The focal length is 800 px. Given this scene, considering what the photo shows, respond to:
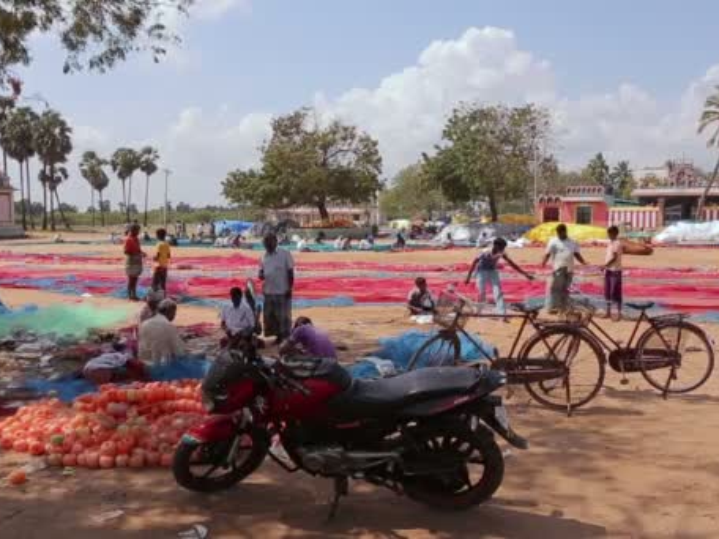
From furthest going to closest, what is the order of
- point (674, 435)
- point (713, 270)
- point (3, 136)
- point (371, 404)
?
point (3, 136)
point (713, 270)
point (674, 435)
point (371, 404)

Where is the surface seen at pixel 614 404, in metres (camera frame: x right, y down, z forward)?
(2.40, 1.27, 7.59)

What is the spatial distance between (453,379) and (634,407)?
3.36 m

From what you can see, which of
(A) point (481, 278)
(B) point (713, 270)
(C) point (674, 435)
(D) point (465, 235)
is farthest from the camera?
(D) point (465, 235)

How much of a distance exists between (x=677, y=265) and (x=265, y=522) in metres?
24.4

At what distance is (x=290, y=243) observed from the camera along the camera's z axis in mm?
43004

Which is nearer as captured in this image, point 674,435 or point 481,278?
point 674,435

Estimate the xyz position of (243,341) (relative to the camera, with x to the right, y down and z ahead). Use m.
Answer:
(-0.73, 0.45, 5.06)

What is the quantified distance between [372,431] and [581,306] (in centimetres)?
373

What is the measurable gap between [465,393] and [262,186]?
166ft

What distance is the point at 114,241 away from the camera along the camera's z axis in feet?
155

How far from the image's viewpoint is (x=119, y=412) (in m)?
6.46

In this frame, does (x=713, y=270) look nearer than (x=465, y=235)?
Yes

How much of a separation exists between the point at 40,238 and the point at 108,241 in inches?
366

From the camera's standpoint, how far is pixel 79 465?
5.82 m

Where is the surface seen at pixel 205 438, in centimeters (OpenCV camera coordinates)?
(-98, 108, 511)

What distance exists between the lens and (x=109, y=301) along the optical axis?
16.7 meters

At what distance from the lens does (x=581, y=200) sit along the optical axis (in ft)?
195

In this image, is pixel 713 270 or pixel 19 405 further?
pixel 713 270

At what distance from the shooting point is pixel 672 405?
298 inches

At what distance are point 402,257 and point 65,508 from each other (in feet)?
89.2

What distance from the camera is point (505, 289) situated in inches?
731

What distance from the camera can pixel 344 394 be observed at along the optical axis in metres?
4.85
